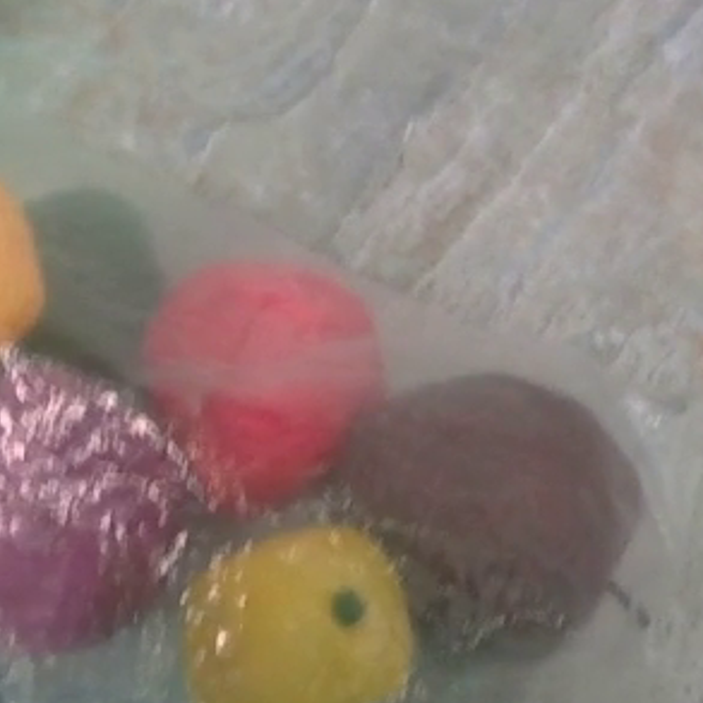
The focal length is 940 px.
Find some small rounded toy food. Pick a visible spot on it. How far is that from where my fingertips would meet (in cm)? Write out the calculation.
Where the fingertips would meet: pixel (398, 622), depth: about 9.5 cm
Small rounded toy food: pixel (298, 627), depth: about 20.1 cm
Ahead = object depth - fingertip depth = 20.1 - 9.5 = 10.6 cm
Right of the fingertips: about -1.9 cm
Down from the fingertips: about 4.0 cm
Distance = sqrt(ahead^2 + right^2 + down^2) = sqrt(10.6^2 + (-1.9)^2 + 4.0^2) = 11.5 cm
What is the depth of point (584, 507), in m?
0.230
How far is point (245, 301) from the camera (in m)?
0.258
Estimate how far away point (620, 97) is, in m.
0.439
